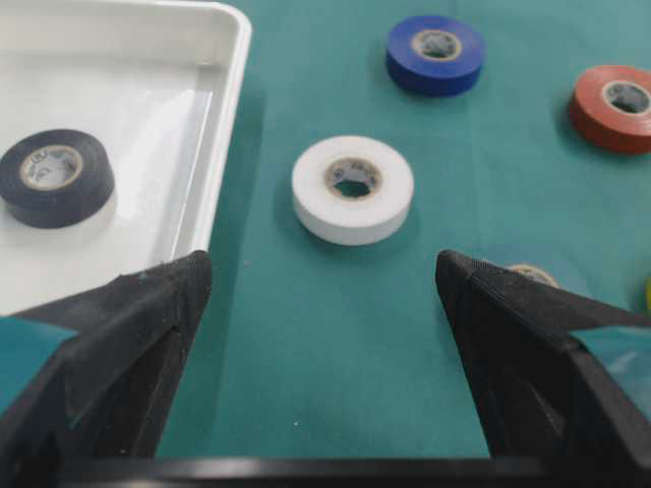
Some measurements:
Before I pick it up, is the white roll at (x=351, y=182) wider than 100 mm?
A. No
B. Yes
A. No

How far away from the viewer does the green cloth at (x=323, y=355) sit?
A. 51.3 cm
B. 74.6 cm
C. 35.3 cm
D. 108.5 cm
C. 35.3 cm

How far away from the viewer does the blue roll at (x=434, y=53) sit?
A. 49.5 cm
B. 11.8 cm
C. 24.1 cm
A. 49.5 cm

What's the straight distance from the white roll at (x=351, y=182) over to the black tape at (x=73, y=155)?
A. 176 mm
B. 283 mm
A. 176 mm

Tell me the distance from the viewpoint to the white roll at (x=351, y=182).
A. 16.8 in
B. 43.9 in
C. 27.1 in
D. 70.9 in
A. 16.8 in

